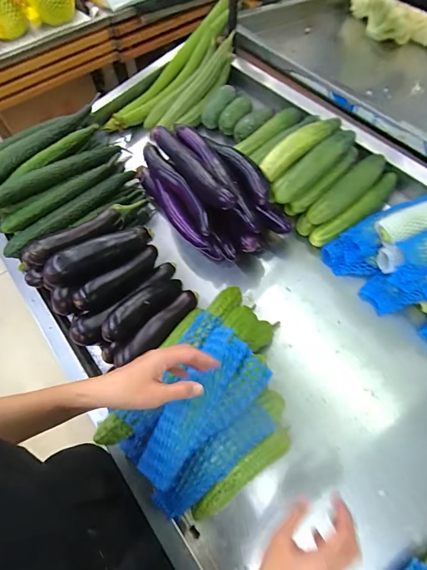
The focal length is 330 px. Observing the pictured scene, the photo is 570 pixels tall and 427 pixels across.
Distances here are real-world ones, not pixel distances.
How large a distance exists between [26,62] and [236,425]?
1.77 metres

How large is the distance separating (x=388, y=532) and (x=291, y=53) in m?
1.44

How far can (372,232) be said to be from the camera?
631mm

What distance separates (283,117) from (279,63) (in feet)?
1.44

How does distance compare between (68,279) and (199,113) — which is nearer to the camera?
(68,279)

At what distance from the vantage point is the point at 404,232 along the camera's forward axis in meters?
0.59

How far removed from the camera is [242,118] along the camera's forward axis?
86.3 cm

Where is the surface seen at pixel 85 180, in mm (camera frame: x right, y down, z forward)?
(-308, -253, 805)

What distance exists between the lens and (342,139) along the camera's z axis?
675 mm

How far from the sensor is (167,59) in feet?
3.26

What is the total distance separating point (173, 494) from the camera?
20.79 inches

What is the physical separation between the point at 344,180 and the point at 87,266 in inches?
21.43

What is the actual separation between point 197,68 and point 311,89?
1.034 ft

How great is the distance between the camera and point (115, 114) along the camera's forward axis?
39.53 inches

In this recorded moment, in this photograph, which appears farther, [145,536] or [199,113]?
[199,113]

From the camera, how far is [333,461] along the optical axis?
59.0 centimetres

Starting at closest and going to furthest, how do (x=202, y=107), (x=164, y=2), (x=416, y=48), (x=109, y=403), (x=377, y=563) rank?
(x=109, y=403) < (x=377, y=563) < (x=202, y=107) < (x=416, y=48) < (x=164, y=2)

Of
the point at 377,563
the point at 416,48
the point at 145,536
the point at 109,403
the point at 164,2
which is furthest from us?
the point at 164,2

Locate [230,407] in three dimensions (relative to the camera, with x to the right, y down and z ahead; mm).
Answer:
(26, 190, 516)

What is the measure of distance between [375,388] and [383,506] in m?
0.19

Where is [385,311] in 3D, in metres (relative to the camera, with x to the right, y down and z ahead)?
(0.347, 0.053, 0.674)

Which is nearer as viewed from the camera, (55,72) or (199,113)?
(199,113)

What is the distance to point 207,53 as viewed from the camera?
2.918 feet
